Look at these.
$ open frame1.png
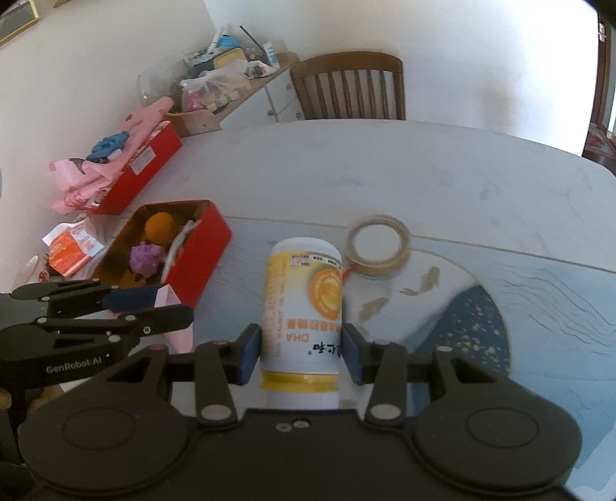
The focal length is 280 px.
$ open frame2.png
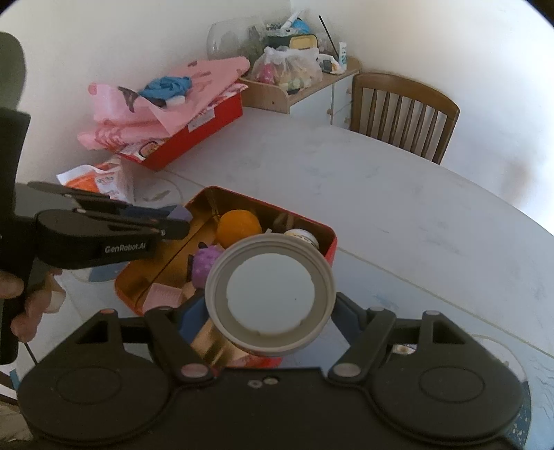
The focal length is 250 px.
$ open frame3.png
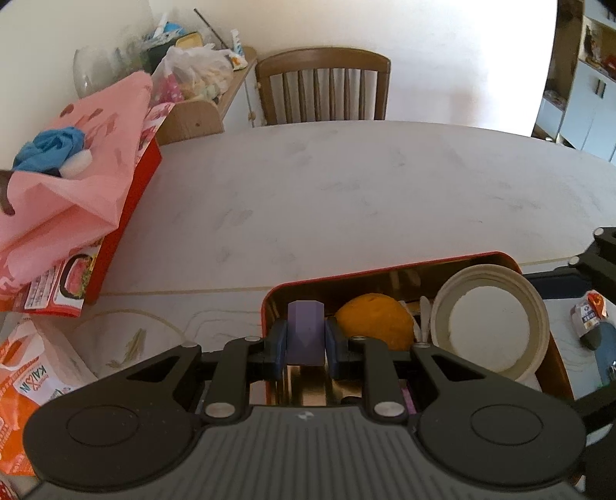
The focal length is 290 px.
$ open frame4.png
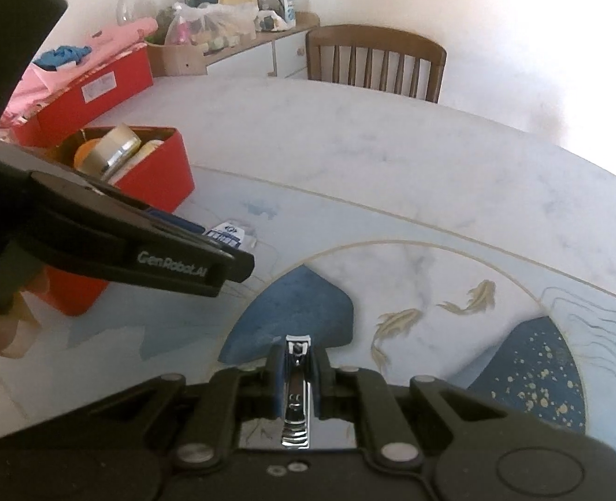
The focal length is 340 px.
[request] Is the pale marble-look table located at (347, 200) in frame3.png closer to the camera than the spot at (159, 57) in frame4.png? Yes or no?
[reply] yes
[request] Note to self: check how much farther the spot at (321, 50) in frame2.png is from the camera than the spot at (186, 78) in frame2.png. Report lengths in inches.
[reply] approximately 13.4 in
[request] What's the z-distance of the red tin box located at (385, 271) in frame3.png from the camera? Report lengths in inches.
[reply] approximately 6.9 in
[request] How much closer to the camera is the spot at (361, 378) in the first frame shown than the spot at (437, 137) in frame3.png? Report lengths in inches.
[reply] 11.8 in
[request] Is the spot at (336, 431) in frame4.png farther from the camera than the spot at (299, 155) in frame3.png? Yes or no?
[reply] no
